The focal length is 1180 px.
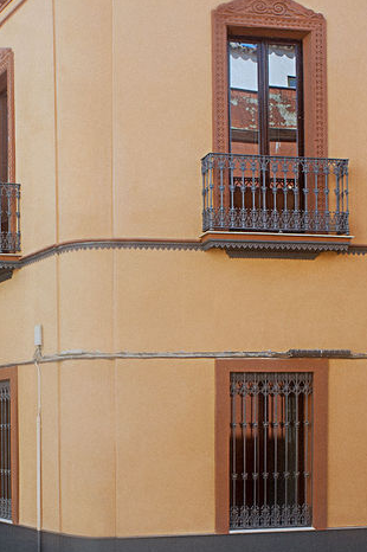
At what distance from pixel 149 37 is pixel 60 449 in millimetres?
4488

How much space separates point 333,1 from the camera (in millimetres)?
13313

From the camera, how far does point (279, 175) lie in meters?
13.0

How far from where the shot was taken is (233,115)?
13104mm

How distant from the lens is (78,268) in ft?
40.6

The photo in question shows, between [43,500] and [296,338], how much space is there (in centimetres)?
331

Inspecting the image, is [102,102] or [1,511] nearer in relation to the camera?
[102,102]

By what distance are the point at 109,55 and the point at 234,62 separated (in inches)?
60.9

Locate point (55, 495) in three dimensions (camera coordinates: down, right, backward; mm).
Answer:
(2350, -1377, -12646)

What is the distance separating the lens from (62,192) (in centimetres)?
1258

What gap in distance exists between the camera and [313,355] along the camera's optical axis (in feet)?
42.5

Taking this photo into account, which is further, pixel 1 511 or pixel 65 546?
pixel 1 511

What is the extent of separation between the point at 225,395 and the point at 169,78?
3.42 m

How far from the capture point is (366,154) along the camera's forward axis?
1332 centimetres

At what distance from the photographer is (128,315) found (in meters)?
12.3

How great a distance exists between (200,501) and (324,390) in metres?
1.84

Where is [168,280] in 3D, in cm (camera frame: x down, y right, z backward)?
(4, -16, -1249)

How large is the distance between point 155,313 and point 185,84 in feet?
8.13

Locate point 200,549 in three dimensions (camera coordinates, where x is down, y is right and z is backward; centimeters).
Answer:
(283, 17, -1237)

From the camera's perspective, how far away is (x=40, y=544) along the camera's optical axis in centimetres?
1304
